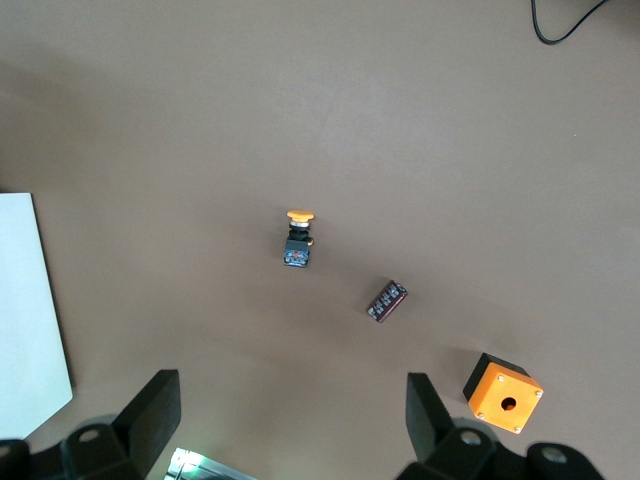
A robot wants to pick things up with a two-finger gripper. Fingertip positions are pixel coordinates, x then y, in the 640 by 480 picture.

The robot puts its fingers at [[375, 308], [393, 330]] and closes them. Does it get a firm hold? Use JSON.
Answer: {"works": false, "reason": "finger_hits_object"}

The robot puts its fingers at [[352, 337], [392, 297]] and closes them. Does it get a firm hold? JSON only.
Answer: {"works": false, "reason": "finger_hits_object"}

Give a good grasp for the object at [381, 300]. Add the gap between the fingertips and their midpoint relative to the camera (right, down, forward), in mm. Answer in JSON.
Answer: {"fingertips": [[375, 289], [397, 309]], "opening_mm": 47, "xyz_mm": [98, 88, 590]}

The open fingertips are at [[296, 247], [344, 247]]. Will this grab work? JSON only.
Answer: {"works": false, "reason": "finger_hits_object"}

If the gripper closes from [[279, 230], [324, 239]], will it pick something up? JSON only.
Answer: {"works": true}

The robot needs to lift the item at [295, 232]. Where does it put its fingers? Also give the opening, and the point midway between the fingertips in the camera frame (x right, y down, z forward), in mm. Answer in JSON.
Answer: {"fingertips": [[281, 235], [320, 239]], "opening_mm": 59, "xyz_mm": [-32, -6, 581]}

